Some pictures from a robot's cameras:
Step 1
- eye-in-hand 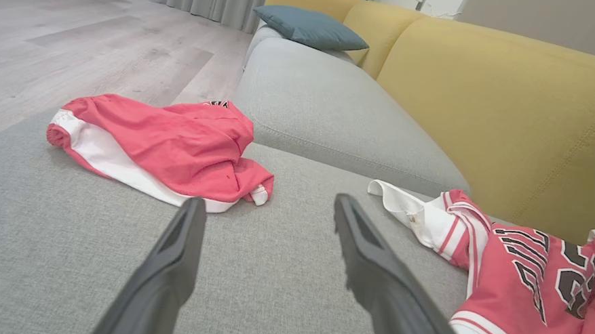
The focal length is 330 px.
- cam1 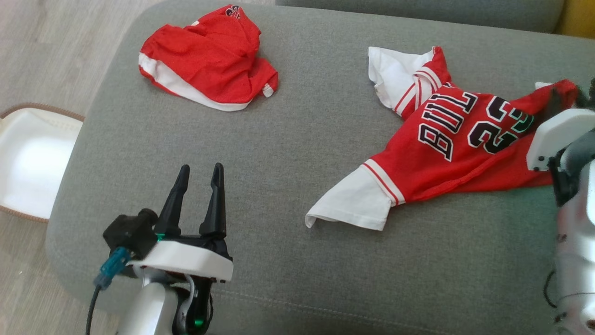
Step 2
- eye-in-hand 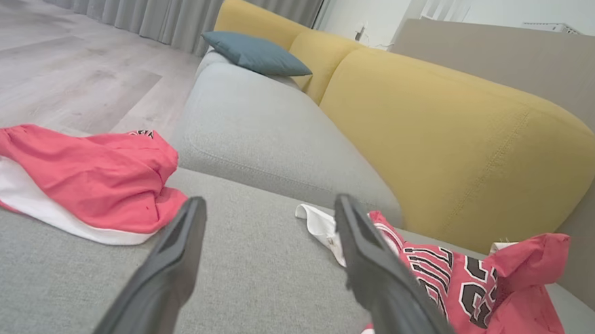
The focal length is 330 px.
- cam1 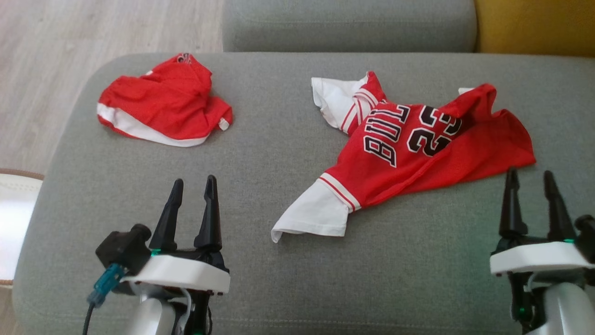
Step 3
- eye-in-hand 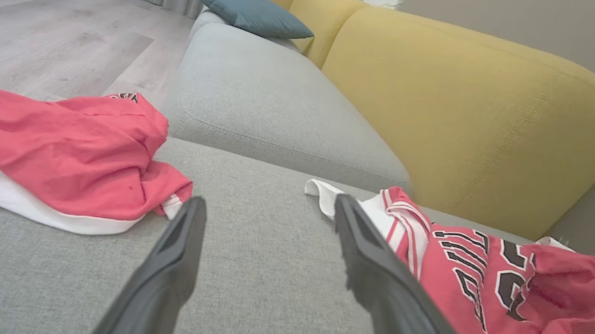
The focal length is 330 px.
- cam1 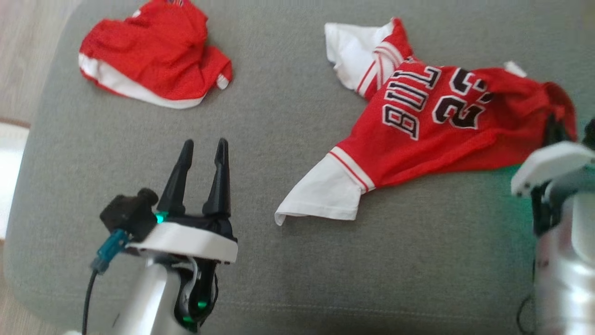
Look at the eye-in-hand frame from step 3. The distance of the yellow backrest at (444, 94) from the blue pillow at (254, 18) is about 104.6cm.
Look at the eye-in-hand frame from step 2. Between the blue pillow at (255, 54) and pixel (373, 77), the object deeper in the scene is the blue pillow at (255, 54).
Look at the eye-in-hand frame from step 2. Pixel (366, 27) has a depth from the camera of 226.4cm.
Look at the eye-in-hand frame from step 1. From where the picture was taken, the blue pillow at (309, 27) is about 164.5cm away.
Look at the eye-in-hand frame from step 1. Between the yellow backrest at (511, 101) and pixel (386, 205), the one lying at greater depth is the yellow backrest at (511, 101).
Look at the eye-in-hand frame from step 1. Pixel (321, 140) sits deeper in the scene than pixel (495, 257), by 35.7cm.
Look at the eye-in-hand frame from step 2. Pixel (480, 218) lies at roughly 74.4cm from the camera.
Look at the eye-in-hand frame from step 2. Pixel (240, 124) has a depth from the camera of 78.4cm.
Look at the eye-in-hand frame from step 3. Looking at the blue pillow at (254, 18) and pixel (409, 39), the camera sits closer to pixel (409, 39).
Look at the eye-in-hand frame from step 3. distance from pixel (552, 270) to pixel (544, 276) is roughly 1.4cm
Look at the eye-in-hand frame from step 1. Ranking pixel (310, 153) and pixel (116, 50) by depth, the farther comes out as pixel (116, 50).
